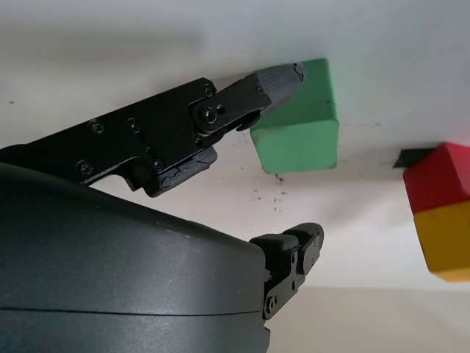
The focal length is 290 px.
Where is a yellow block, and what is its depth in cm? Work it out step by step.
Pixel: (443, 227)
Edges: (442, 207), (442, 278)
Size in pixels = 278 - 207 = 71 px
Physical size ≈ 5.1 cm
Distance from the camera = focal length · physical size / size in pixels = 290 · 5.1 / 71 = 20.8 cm
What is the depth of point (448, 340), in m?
0.610
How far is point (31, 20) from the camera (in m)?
0.162
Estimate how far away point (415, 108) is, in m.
0.198
